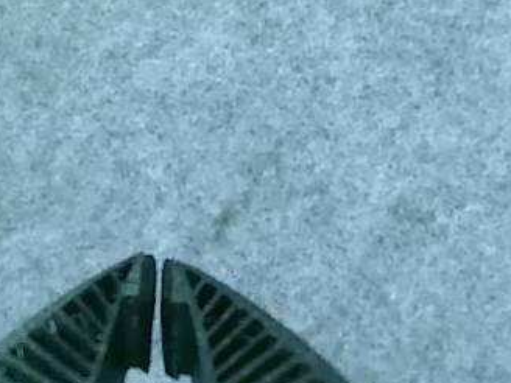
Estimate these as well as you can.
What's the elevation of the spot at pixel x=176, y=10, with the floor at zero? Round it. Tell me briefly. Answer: Measured up from the floor, the spot at pixel x=176, y=10 is at 0.00 m.
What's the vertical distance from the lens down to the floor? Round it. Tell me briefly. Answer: The camera is 0.15 m above the floor.
